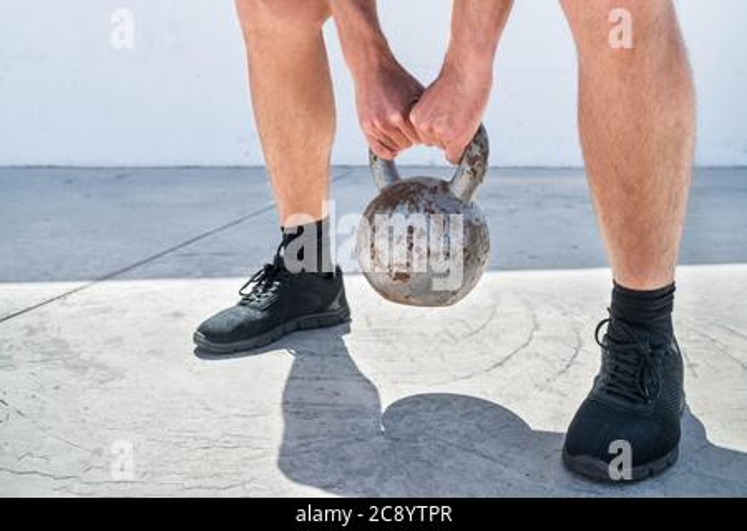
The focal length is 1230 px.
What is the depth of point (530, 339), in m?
2.094
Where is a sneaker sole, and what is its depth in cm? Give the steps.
Location: (274, 332)
Endpoints: (200, 347), (349, 314)
Span in pixels = √((349 - 200)² + (347 - 314)²) = 153 px
Actual span ≈ 26.9 cm
Depth = focal length · actual span / span in pixels = 1230 · 26.9 / 153 = 216.3 cm
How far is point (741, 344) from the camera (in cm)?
203.3
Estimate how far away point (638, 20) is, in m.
1.618
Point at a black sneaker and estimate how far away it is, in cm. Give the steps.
Location: (629, 409)
Endpoints: (608, 480), (648, 336)
Span in pixels = √((648 - 608)² + (480 - 336)²) = 149 px
Actual span ≈ 20.2 cm
Depth = focal length · actual span / span in pixels = 1230 · 20.2 / 149 = 166.8 cm
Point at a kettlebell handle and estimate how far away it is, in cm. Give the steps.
Location: (458, 180)
Endpoints: (374, 175), (487, 165)
Span in pixels = √((487 - 374)² + (175 - 165)²) = 113 px
Actual span ≈ 16.2 cm
Depth = focal length · actual span / span in pixels = 1230 · 16.2 / 113 = 176.3 cm
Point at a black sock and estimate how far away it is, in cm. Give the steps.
Location: (644, 309)
Endpoints: (613, 297), (671, 319)
Span in pixels = √((671 - 613)² + (319 - 297)²) = 62 px
Actual span ≈ 8.5 cm
Depth = focal length · actual span / span in pixels = 1230 · 8.5 / 62 = 168.6 cm
